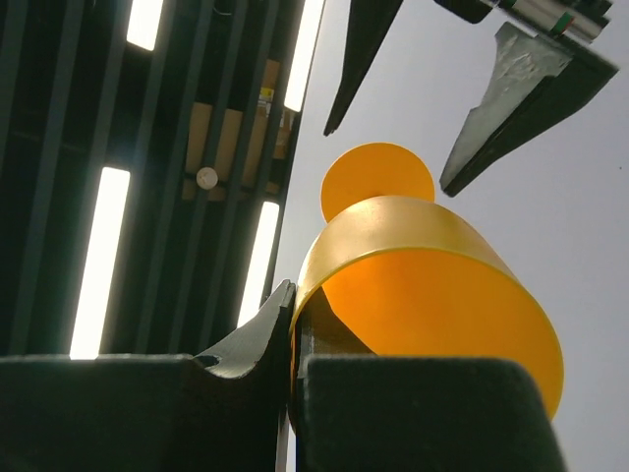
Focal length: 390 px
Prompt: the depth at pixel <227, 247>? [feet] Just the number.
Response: 7.8

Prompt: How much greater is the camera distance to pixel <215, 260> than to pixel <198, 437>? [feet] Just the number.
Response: 7.6

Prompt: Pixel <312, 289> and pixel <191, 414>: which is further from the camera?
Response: pixel <312, 289>

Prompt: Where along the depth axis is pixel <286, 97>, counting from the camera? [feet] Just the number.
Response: 7.8

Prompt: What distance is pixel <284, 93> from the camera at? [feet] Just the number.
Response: 7.9

